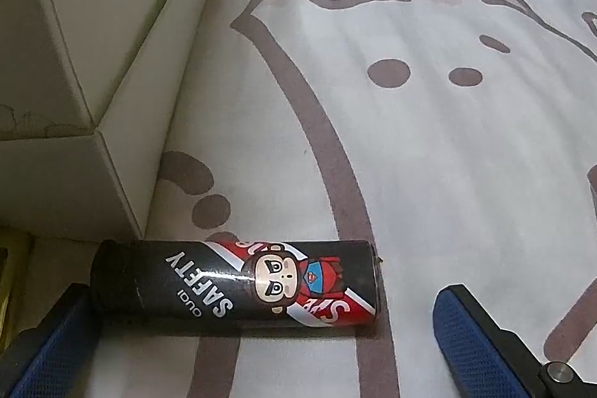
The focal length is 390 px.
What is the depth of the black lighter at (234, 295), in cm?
10.7
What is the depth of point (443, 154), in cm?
13.8
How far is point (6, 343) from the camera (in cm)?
8.9
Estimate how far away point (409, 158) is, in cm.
13.7
